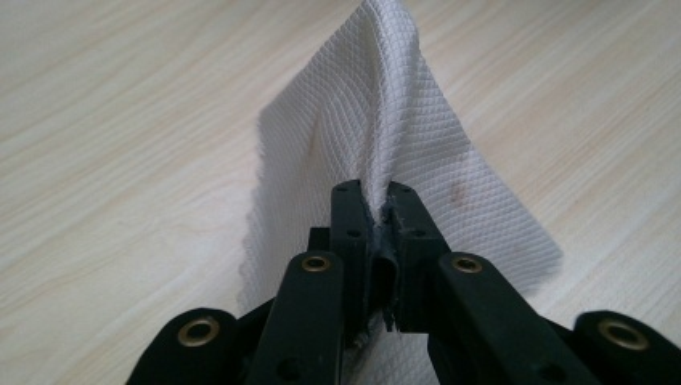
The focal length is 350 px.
Question: Figure out the depth difference between the point at (623, 109) and the closer point at (373, 132)
Give it in cm.
Answer: 7.9

Question: Does the camera see the point at (482, 262) from a shorter distance than the point at (617, 58)?
Answer: Yep

Question: The point at (676, 82) is how far from the camera, in cm?
Answer: 20.1

Question: Pick the nearer of the point at (164, 56) and the point at (289, 307).
Answer: point at (289, 307)

Question: Using depth, how far is the point at (617, 58) from the point at (676, 82), in cm?
Answer: 3.3

Question: Report the point-to-point distance between the point at (623, 109) and the point at (373, 132). Give it in cm.
Answer: 17.2

Question: Estimate the distance that separates the point at (289, 307) and the point at (482, 262). Give it in cm.
Answer: 4.1

